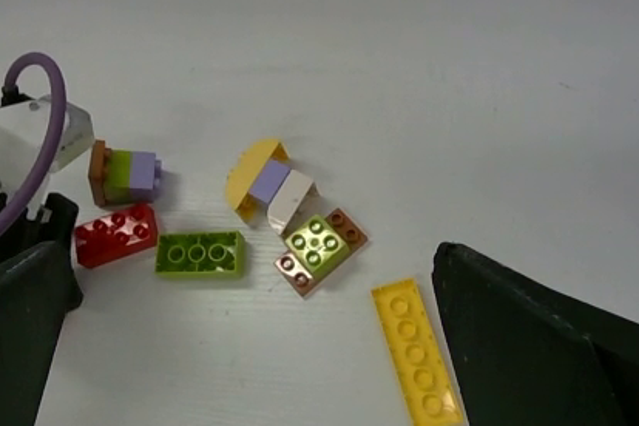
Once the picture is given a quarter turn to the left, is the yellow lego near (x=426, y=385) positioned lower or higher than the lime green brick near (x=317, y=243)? higher
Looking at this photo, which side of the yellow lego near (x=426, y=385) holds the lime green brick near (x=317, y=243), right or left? left
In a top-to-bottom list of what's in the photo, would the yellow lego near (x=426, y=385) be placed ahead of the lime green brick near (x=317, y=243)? no
